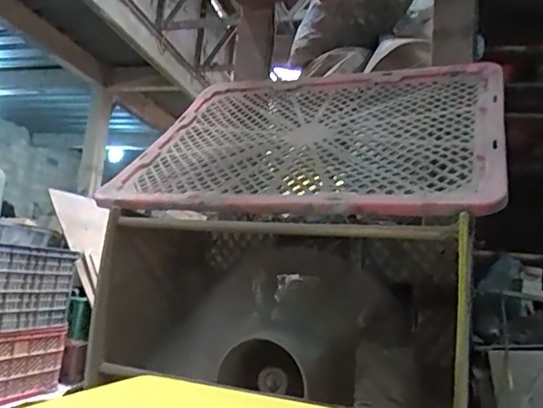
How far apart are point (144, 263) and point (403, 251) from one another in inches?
13.92

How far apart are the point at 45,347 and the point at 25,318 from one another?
0.625ft

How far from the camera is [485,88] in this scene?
65.4 cm

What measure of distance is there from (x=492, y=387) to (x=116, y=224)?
28.20 inches

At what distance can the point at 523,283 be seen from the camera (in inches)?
41.29

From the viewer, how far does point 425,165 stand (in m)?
0.529

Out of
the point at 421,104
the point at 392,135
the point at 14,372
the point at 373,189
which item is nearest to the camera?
the point at 373,189

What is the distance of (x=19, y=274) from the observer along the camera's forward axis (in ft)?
7.452

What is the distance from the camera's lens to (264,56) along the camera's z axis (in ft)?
2.849

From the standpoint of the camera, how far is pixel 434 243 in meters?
0.639

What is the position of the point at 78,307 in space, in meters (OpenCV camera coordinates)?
(-1.053, 0.566, 2.655)

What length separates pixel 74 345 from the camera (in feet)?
8.718

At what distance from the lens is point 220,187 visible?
23.13 inches

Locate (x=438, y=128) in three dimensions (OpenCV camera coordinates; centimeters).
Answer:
(20.3, -9.1, 59.0)

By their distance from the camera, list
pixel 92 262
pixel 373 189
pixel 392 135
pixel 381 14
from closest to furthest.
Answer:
pixel 373 189 → pixel 392 135 → pixel 381 14 → pixel 92 262

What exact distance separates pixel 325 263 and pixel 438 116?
0.239 meters

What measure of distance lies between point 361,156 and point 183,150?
26.9 centimetres

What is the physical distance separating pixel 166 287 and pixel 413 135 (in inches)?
15.77

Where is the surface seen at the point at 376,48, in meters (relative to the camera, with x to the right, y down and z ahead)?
(0.239, -0.351, 1.103)

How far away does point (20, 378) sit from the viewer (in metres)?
2.313

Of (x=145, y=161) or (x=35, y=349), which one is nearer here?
(x=145, y=161)

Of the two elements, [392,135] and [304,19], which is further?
[304,19]

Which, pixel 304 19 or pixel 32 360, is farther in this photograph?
pixel 32 360
